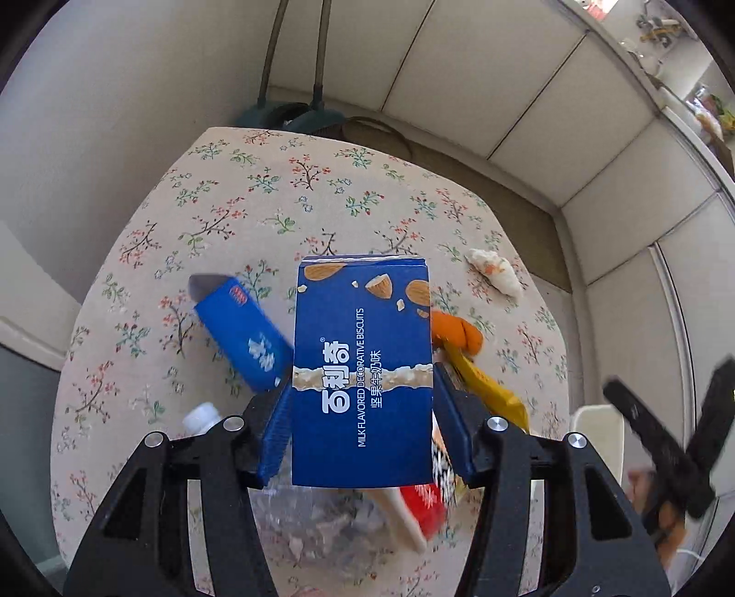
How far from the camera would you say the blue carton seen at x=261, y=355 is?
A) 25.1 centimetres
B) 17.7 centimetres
B
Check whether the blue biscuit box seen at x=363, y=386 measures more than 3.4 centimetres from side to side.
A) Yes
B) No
A
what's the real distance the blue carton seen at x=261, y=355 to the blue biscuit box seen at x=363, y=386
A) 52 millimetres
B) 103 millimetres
B
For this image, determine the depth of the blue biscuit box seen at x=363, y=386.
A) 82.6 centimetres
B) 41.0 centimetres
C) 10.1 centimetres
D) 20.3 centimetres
C
